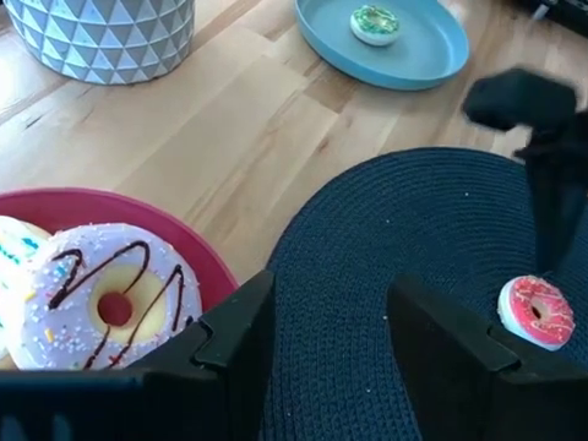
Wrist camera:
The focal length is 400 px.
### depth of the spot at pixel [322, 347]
22.7 cm.

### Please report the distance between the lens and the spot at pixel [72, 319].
16.1 cm.

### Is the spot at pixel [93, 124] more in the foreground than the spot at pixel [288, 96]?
Yep.

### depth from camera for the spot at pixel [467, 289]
26.9 cm.

